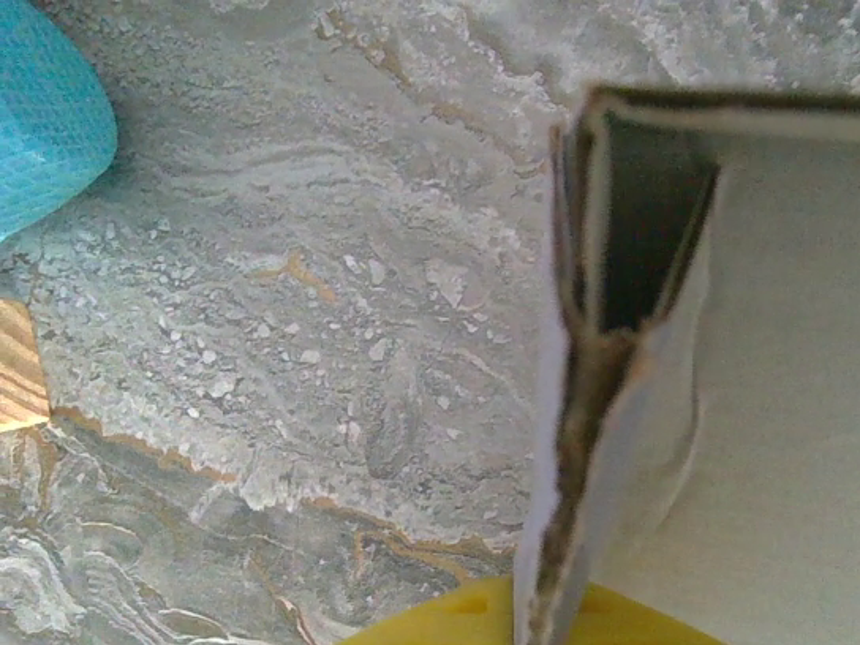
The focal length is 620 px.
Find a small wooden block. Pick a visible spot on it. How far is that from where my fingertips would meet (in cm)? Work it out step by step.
Where the fingertips would meet: pixel (522, 613), depth ≈ 9.3 cm
Small wooden block: pixel (22, 380), depth ≈ 14.1 cm
Ahead = object depth - fingertip depth = 14.1 - 9.3 = 4.8 cm
Right of the fingertips ≈ -11.4 cm
Down from the fingertips ≈ -3.5 cm
Distance = sqrt(ahead^2 + right^2 + down^2) = sqrt(4.8^2 + (-11.4)^2 + (-3.5)^2) = 12.9 cm
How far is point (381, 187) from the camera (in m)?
0.134
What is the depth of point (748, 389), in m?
0.120
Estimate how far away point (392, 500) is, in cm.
13.6
